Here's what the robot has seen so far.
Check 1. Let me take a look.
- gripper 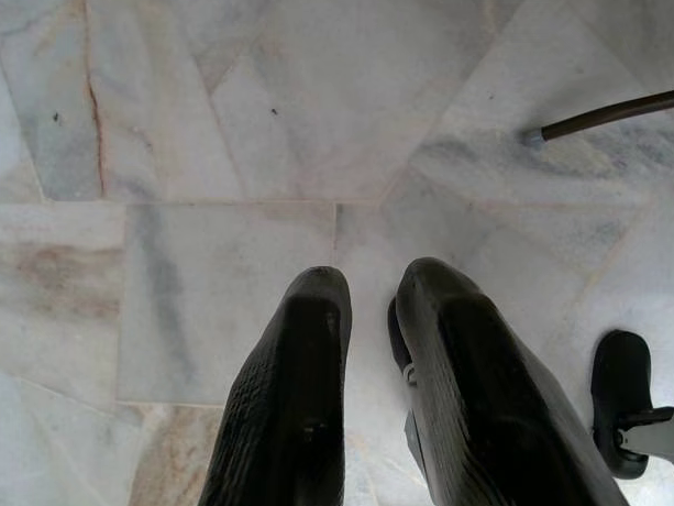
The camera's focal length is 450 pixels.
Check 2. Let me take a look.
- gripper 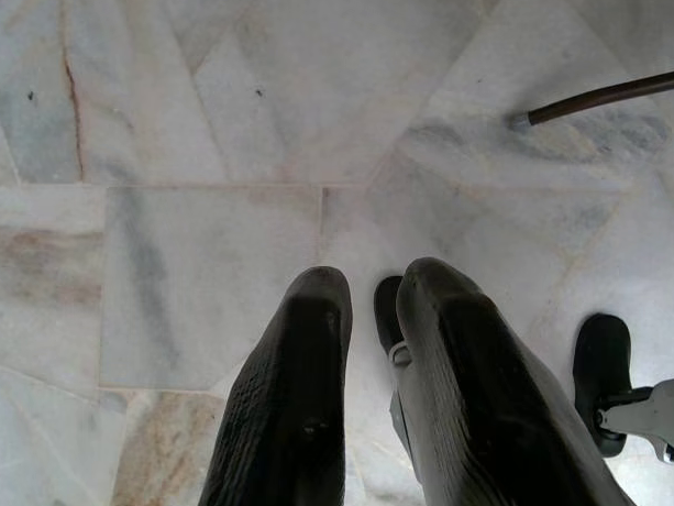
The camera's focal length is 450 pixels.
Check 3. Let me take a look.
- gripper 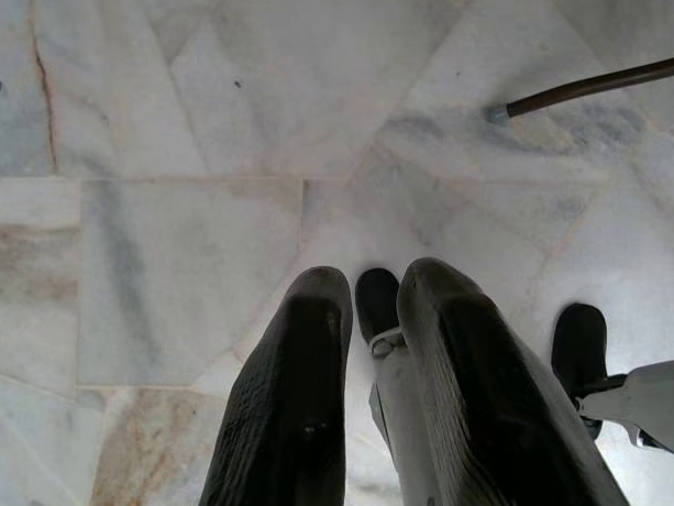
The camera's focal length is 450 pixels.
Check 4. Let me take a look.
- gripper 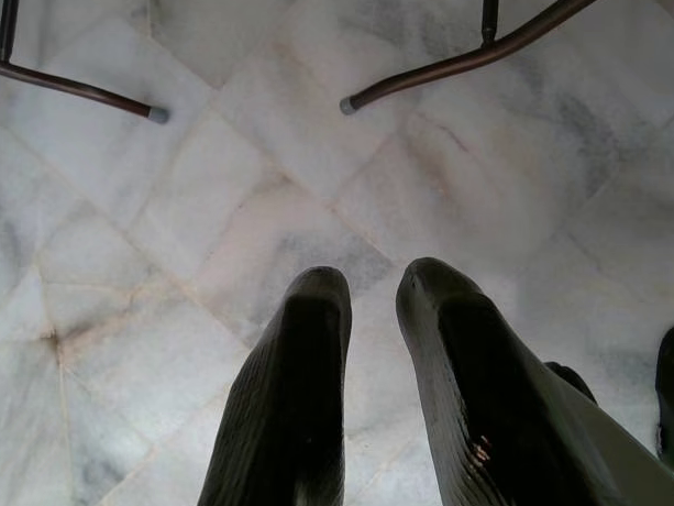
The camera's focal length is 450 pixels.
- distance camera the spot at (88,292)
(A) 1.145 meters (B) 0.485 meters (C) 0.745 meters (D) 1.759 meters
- (C) 0.745 meters
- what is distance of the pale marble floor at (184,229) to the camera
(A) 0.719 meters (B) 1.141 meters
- (A) 0.719 meters
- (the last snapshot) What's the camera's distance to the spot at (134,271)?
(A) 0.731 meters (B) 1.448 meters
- (A) 0.731 meters
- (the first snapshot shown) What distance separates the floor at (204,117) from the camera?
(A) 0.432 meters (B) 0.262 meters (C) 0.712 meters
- (C) 0.712 meters
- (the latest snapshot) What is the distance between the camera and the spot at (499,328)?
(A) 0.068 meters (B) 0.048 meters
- (A) 0.068 meters
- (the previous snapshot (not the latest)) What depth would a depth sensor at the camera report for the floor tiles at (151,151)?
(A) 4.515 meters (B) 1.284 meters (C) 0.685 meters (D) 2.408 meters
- (C) 0.685 meters
